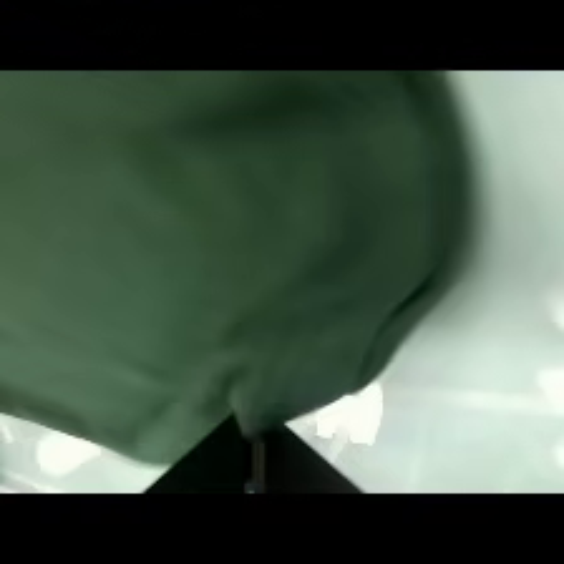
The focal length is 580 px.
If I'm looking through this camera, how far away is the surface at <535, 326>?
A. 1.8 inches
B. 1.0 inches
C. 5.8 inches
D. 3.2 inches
C
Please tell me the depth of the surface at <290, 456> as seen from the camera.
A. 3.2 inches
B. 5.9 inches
B
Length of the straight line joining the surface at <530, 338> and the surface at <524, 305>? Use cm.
1.0 centimetres
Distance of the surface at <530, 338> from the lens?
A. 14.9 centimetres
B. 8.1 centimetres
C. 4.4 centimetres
A
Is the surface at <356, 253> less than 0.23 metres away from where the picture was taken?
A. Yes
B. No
A
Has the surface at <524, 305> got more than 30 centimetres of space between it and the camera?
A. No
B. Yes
A
